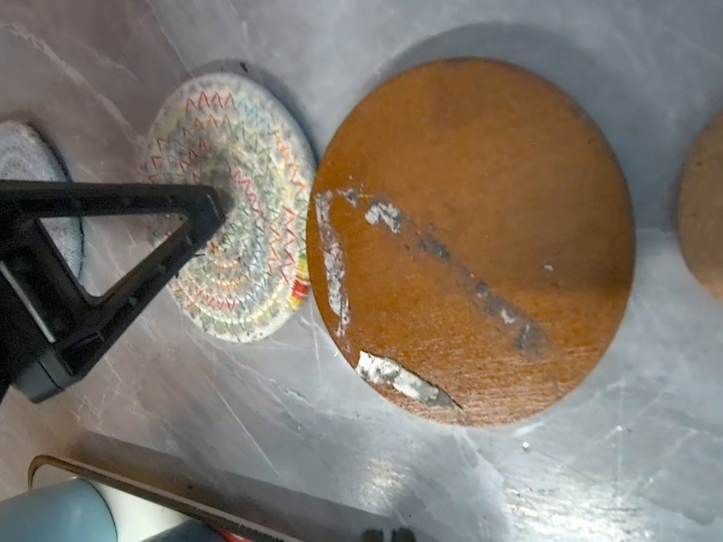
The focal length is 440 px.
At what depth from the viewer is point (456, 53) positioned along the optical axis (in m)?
0.139

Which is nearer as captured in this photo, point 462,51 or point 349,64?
point 462,51

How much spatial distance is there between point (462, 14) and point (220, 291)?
14.3 centimetres

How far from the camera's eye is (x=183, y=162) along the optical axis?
0.205 meters

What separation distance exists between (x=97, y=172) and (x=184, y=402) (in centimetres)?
12.5

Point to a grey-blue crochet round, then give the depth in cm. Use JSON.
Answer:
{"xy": [20, 156], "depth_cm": 28.0}

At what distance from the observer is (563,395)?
0.411 feet

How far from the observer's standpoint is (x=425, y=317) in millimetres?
145

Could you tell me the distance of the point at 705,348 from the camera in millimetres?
113

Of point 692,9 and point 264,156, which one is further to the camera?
point 264,156

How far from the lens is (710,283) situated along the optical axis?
4.17 inches

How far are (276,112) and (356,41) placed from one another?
0.125ft

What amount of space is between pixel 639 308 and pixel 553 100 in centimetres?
6.1

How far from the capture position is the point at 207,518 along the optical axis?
22.5cm

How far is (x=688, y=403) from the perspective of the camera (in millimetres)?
117

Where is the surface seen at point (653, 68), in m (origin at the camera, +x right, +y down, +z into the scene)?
(0.076, -0.049, 0.112)

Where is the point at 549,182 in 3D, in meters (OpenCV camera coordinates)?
(0.052, -0.023, 0.119)

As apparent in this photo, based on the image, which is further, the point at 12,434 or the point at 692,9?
the point at 12,434
